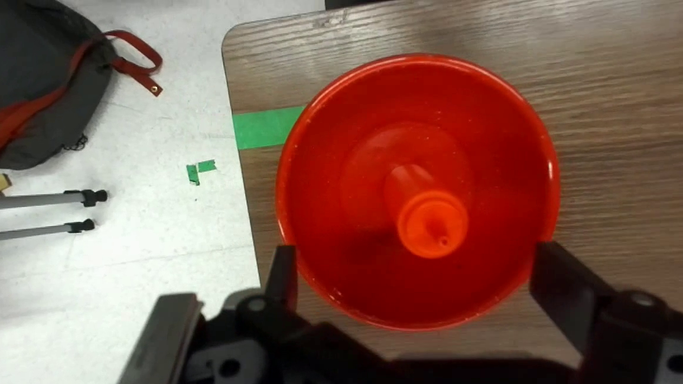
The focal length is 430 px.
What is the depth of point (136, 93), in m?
0.982
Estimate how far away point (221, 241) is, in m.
1.044
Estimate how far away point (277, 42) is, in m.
0.289
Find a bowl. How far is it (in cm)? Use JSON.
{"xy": [326, 194], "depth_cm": 29.1}
